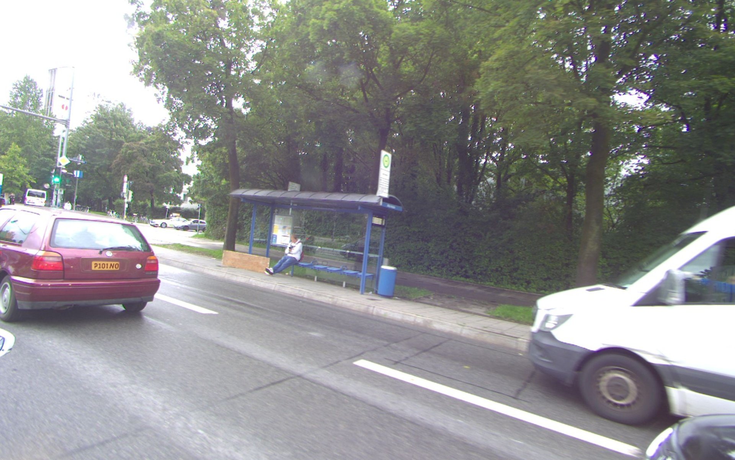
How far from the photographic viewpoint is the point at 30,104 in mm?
64511

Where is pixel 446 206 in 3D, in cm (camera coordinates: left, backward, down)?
(-384, -1869, -159)

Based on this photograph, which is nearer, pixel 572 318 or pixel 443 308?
pixel 572 318

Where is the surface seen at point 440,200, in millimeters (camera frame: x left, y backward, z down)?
(-3605, -19061, -1947)

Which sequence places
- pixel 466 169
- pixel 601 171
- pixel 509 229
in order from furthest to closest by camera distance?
pixel 466 169
pixel 509 229
pixel 601 171

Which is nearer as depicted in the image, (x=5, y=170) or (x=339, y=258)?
(x=339, y=258)

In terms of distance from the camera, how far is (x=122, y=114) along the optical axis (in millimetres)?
56239

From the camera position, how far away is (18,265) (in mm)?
4500

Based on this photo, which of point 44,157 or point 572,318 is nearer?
point 572,318

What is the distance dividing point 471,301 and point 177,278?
27.3 ft

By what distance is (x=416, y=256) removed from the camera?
17798mm

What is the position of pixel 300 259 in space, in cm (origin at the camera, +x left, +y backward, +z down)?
(225, -1233, 60)

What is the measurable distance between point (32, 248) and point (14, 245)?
1.72 ft

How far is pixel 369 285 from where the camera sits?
12.3 m

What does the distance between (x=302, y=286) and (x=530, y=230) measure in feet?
32.9

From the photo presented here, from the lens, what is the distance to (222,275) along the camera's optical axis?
1099cm

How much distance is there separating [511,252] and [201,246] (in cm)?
1529

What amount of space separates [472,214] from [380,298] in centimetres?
901

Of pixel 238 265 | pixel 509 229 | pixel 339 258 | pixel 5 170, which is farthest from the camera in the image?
pixel 5 170

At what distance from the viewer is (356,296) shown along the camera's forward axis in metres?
9.56

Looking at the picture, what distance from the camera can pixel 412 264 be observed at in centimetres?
1786

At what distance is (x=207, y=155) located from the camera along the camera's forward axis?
2244cm

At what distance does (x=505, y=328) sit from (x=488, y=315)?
1967 mm
